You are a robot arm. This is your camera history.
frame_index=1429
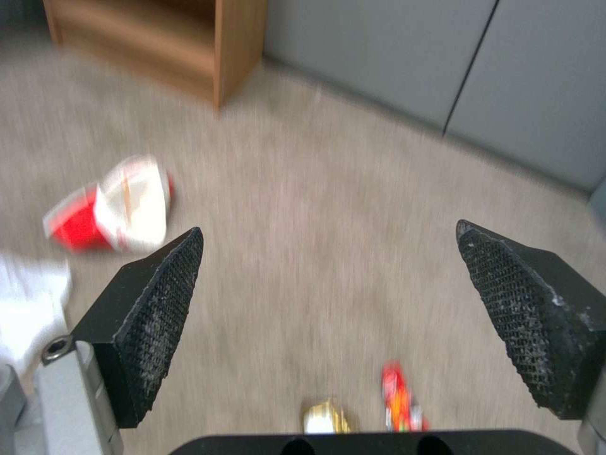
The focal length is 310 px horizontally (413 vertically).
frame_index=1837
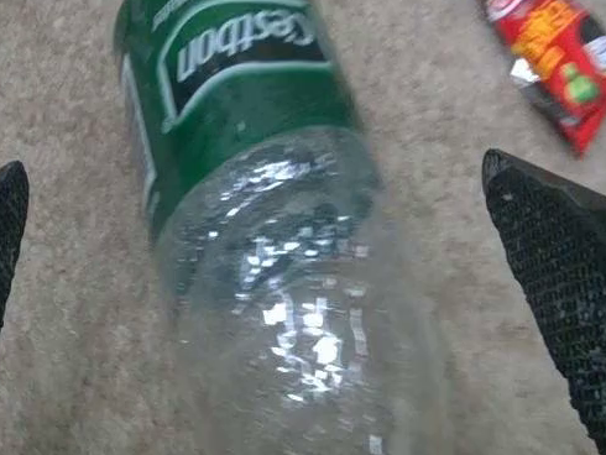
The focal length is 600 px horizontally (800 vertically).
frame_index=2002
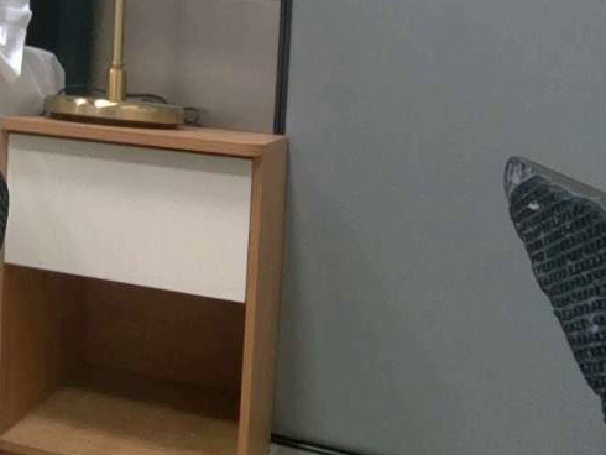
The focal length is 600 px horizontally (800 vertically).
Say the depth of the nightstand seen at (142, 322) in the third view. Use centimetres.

108

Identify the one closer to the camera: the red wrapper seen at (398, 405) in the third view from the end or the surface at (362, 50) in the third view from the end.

red wrapper seen at (398, 405) in the third view from the end

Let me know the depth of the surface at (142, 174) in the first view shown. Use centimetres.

43

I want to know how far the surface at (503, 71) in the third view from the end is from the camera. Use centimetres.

73

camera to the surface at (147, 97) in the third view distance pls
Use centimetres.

104

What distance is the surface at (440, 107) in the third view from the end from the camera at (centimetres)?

81

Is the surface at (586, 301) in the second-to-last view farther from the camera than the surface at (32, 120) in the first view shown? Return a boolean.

false

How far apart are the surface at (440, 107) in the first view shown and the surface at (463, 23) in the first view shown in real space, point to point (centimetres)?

16

